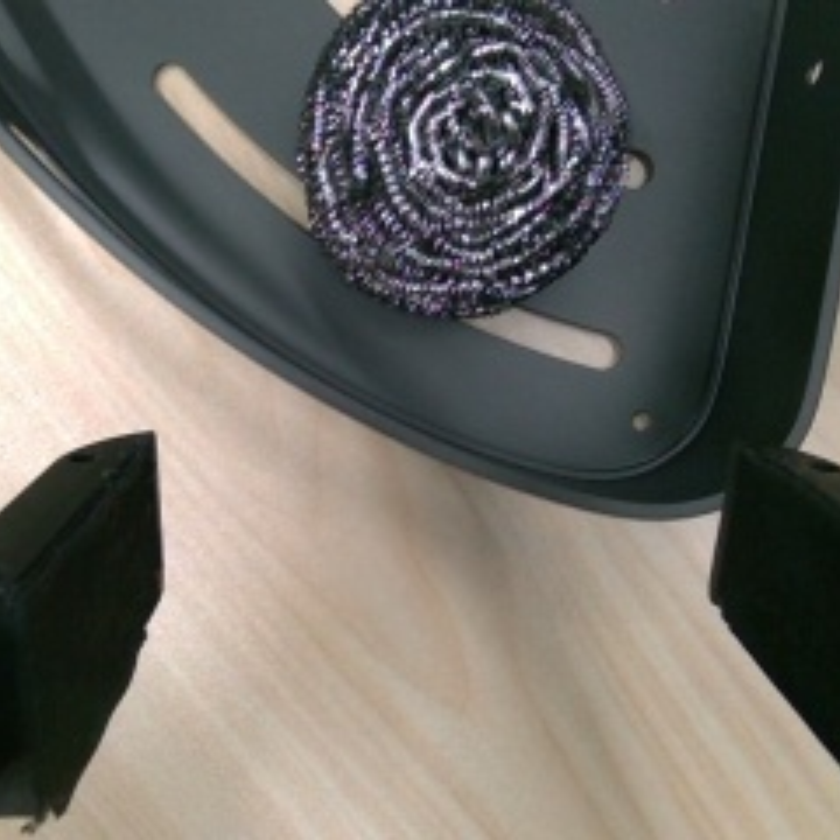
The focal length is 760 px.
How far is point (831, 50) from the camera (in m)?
0.143
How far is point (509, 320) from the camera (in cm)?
17.2
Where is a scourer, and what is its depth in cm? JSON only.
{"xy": [467, 148], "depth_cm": 13.0}
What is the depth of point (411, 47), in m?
0.130
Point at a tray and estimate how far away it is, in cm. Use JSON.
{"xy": [757, 264], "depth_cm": 15.9}
